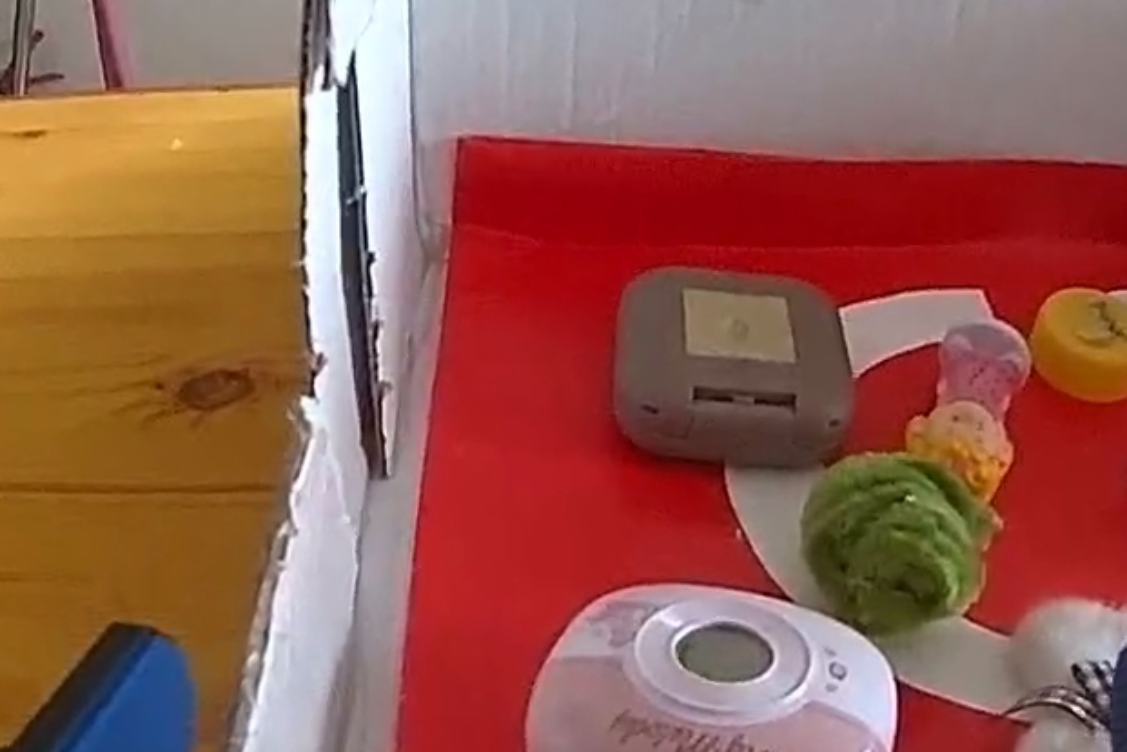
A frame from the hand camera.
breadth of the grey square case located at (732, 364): 2 inches
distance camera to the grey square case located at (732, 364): 9 inches
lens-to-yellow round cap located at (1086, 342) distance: 10 inches
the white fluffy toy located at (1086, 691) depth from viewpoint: 6 inches
